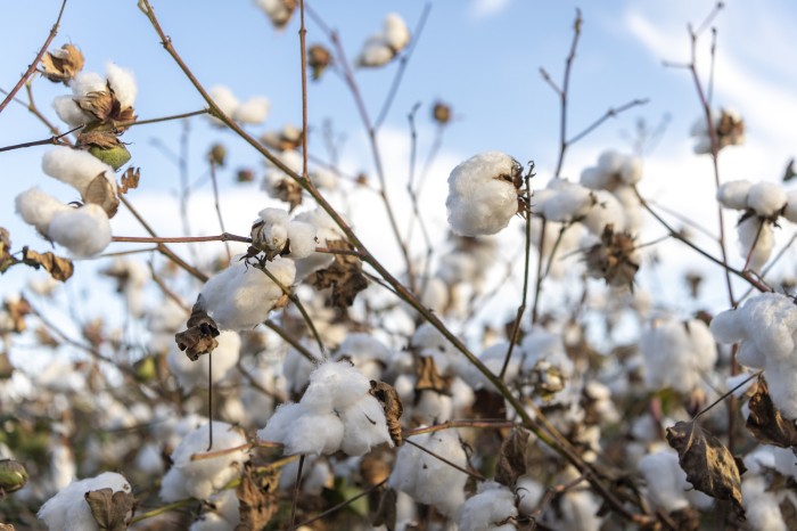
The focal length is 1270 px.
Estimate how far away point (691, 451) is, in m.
0.70
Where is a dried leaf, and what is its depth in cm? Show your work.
Location: (707, 463)
Opposite edges: (675, 424), (744, 515)
Span in the image = sqrt((744 - 675)^2 + (515 - 424)^2) = 114 px
True span ≈ 6.2 cm
Depth = focal length * true span / span in the image = 1270 * 6.2 / 114 = 69.1 cm
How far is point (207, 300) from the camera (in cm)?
71.2
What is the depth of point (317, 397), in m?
0.68
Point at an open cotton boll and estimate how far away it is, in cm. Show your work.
Location: (246, 293)
Opposite edges: (207, 312), (294, 268)
Span in the image = sqrt((294 - 207)^2 + (312 - 268)^2) = 97 px
True span ≈ 5.4 cm
Depth = focal length * true span / span in the image = 1270 * 5.4 / 97 = 70.7 cm
